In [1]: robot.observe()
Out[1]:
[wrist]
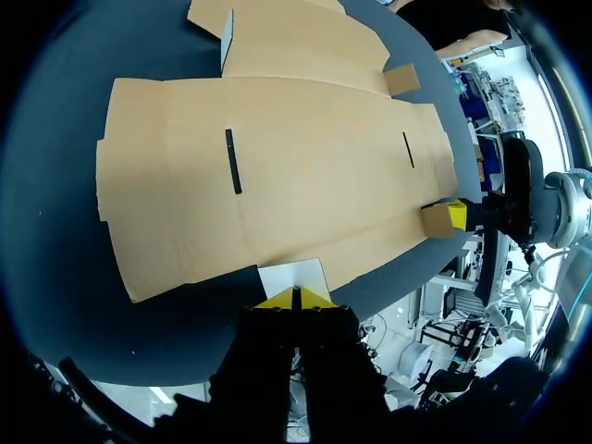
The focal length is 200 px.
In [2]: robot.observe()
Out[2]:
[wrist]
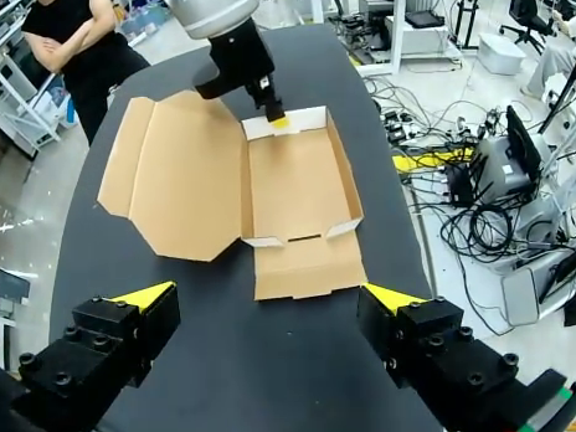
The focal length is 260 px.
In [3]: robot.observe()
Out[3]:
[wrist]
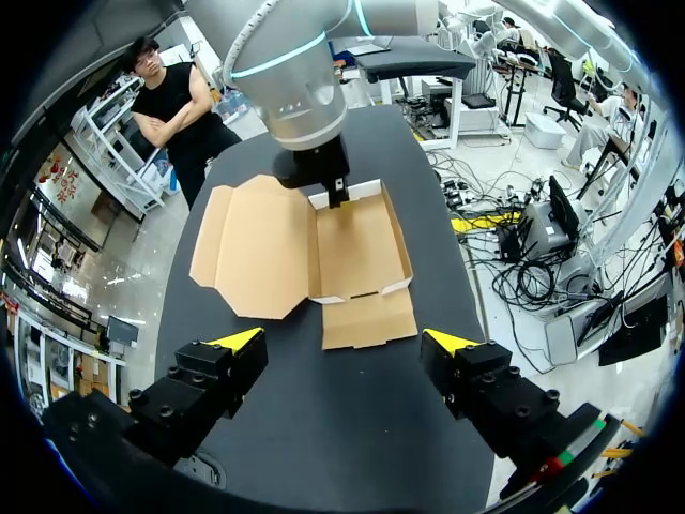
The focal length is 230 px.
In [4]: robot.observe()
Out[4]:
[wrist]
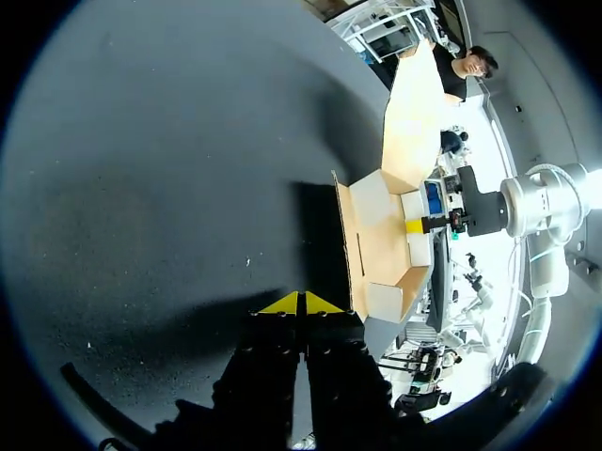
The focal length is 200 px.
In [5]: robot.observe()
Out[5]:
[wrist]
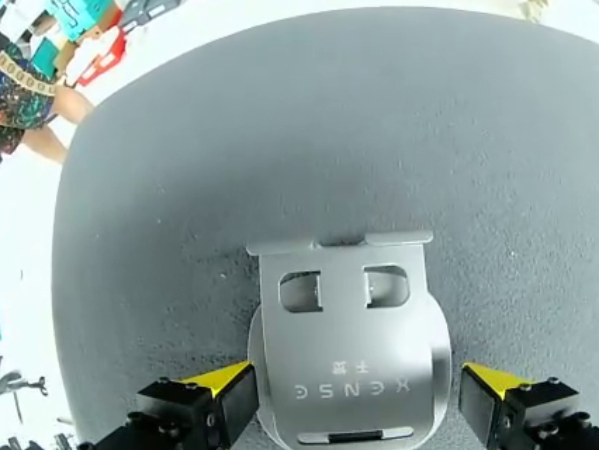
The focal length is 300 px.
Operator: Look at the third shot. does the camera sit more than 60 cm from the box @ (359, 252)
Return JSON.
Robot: {"value": false}
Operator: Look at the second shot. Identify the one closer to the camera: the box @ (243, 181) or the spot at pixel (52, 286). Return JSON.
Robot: {"value": "box @ (243, 181)"}
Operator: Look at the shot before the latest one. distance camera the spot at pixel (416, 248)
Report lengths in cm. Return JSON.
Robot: {"value_cm": 30.7}
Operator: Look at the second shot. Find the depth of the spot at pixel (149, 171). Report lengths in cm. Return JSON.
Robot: {"value_cm": 28.5}
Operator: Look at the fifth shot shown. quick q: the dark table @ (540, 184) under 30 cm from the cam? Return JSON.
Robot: {"value": true}
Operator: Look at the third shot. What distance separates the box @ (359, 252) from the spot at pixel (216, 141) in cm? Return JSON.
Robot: {"value_cm": 116.5}
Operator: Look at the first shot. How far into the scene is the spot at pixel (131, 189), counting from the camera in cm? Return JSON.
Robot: {"value_cm": 8.8}
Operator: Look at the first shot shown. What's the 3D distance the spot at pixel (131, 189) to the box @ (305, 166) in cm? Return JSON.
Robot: {"value_cm": 12.0}
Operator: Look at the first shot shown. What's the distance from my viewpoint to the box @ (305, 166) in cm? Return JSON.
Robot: {"value_cm": 13.6}
